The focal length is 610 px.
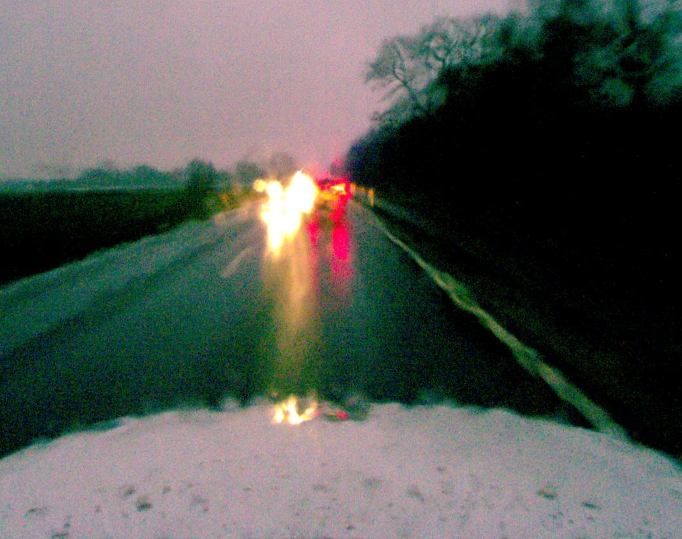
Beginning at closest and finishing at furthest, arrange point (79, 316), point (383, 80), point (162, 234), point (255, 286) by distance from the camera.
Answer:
point (79, 316), point (255, 286), point (162, 234), point (383, 80)

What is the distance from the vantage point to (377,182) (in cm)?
3659

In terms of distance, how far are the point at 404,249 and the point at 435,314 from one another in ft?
20.3

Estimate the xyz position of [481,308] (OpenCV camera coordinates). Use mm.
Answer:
(1600, 419, 7161)

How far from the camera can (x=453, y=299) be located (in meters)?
8.01

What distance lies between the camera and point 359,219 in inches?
945

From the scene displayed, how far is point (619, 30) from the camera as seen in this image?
1792 centimetres

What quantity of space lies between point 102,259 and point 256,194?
122 feet

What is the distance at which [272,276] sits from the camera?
9.43 metres

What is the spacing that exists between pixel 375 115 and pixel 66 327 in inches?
1393

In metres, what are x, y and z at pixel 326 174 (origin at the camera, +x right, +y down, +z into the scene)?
(-0.59, -3.73, 23.84)

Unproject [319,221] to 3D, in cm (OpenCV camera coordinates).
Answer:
(-85, -187, 2399)

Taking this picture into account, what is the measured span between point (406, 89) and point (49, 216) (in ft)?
92.0

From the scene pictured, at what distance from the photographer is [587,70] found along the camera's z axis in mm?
17782

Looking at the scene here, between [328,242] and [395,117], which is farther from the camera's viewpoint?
[395,117]

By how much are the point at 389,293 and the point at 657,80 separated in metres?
14.0

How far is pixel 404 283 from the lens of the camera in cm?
891

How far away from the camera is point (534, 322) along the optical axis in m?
6.91

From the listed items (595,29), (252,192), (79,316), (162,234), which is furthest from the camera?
(252,192)

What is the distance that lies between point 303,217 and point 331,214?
3.68 ft

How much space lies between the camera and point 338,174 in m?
23.9

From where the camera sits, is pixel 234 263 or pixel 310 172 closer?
pixel 234 263

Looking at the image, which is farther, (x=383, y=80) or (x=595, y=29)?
(x=383, y=80)
